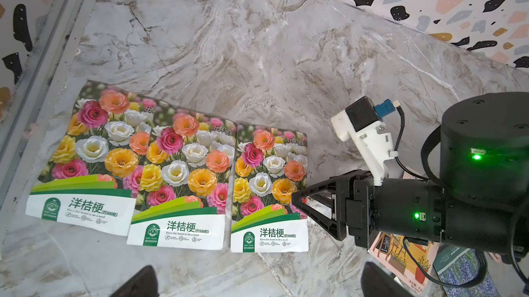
> Give the lateral move that would center the gripper on the multicoloured-flower seed packet at column 268, row 227.
Maybe 12 millimetres to the right.
> Advance the TCP 80 millimetres along its approach direction: would it remain short of the multicoloured-flower seed packet at column 268, row 227? Reply YES or NO.
YES
